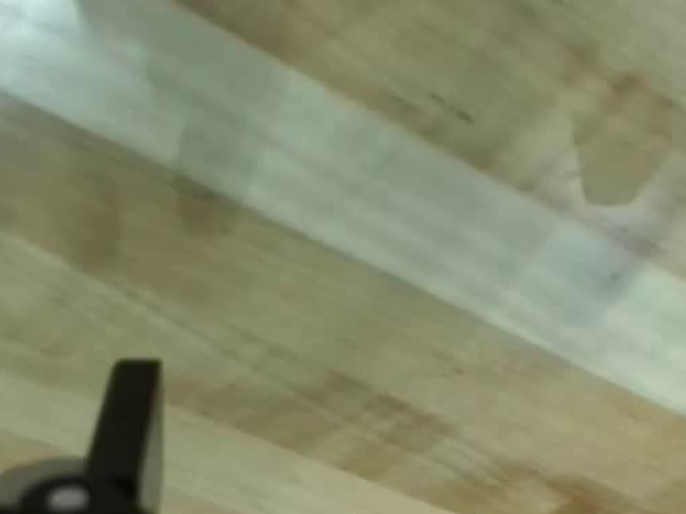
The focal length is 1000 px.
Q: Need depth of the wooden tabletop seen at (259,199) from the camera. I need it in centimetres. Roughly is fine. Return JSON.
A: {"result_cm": 17}
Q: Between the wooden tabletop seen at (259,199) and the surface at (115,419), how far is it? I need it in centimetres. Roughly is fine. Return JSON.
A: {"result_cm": 5}
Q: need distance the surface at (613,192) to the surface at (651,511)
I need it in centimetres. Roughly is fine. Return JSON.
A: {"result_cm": 9}
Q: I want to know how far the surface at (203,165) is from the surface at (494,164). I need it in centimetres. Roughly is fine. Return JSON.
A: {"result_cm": 5}
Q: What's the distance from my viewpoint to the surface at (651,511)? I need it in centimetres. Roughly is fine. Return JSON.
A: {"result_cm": 23}
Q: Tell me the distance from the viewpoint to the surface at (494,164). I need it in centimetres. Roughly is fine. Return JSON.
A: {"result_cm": 16}
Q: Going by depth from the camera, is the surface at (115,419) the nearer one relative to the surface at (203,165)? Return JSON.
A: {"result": true}
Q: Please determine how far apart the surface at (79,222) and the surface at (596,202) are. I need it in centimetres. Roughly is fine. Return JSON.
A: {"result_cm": 9}
